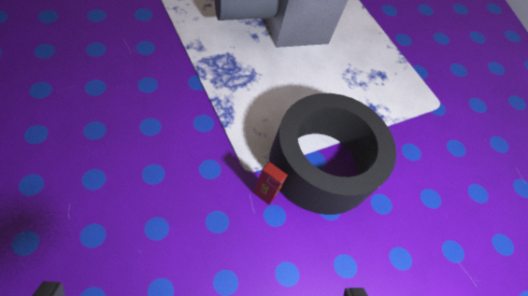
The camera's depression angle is 57 deg.
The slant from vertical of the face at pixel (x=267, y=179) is 1 deg.
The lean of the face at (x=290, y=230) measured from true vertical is 90 deg.
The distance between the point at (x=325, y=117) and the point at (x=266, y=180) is 4.0 inches.
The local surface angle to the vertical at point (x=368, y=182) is 90 deg.
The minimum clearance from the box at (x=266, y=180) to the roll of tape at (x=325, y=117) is 0.3 inches.
